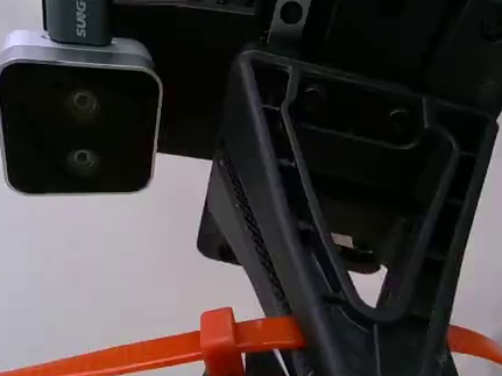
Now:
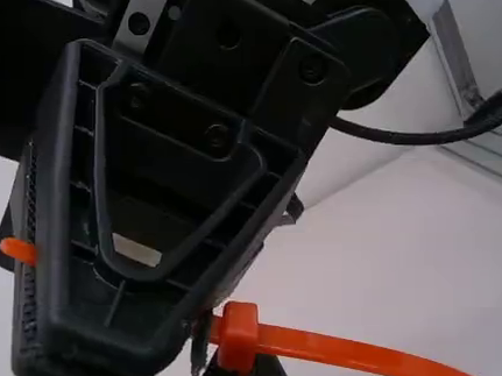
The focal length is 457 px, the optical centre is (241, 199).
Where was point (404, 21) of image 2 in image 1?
out of view
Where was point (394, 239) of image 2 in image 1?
out of view
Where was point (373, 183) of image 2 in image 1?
hidden
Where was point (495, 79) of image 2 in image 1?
out of view
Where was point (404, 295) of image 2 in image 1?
out of view
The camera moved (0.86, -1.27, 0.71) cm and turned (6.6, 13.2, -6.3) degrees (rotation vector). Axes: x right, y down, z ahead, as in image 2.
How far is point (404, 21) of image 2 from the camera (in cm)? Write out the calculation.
Match in image 1: out of view, so can't triangulate
Estimated depth ≈ 21.5 cm
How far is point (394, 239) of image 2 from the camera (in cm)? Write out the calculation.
Match in image 1: out of view, so can't triangulate
Estimated depth ≈ 73.3 cm
